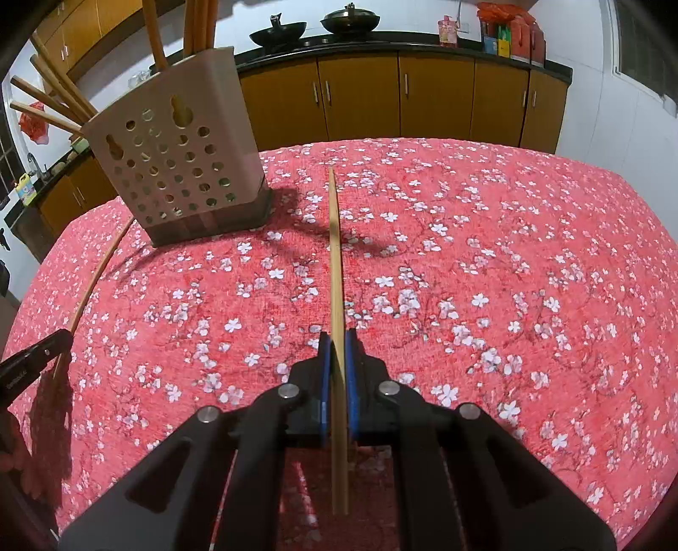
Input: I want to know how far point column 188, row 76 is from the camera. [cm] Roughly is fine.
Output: About 10 cm.
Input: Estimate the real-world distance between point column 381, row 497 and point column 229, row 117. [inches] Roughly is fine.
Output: ~9 in
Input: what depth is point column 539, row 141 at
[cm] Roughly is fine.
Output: Somewhere near 113 cm.
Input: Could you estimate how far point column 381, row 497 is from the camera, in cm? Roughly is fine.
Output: 8 cm from the camera.
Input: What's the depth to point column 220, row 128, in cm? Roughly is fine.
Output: The depth is 14 cm.
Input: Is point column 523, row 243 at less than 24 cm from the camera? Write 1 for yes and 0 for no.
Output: 1
